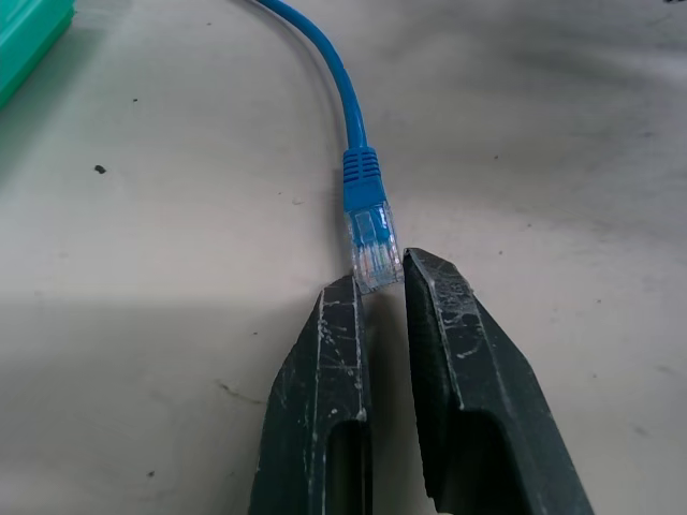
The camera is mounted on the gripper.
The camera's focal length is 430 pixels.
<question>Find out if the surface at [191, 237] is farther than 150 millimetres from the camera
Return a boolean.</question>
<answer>false</answer>
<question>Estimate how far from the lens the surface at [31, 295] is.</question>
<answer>100 millimetres</answer>
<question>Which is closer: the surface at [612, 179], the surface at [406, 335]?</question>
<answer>the surface at [406, 335]</answer>
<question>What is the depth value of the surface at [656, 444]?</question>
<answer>88 millimetres</answer>
